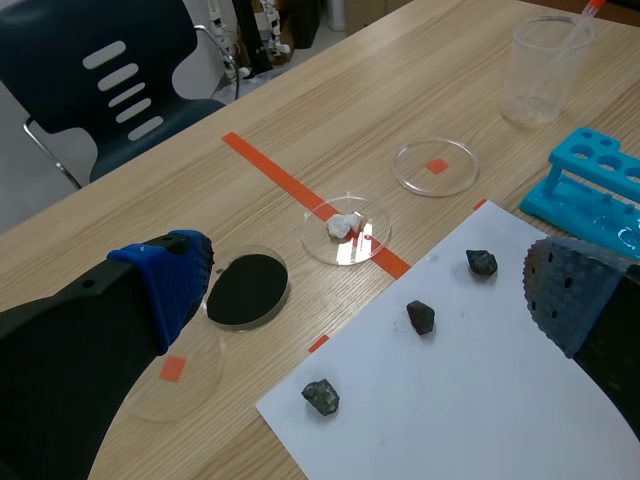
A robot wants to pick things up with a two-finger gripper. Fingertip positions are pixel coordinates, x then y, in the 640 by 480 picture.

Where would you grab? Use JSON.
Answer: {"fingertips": [[342, 212], [347, 246]]}

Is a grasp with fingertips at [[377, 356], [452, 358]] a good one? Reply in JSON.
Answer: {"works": false, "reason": "misses"}

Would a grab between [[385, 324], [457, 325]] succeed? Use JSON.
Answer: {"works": true}

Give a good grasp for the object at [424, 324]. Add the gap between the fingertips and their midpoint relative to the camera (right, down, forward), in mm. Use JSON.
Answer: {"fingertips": [[400, 332], [439, 306]], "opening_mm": 40, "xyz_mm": [80, 60, 326]}

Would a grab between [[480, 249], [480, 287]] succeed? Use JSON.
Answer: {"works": true}

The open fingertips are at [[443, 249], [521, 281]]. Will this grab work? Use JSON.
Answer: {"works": true}

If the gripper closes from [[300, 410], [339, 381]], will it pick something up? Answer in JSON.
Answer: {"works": true}

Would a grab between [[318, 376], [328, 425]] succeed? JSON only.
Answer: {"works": true}

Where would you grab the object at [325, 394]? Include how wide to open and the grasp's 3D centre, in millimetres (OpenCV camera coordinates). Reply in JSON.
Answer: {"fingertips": [[296, 415], [349, 386]], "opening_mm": 45, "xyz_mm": [0, 116, 297]}

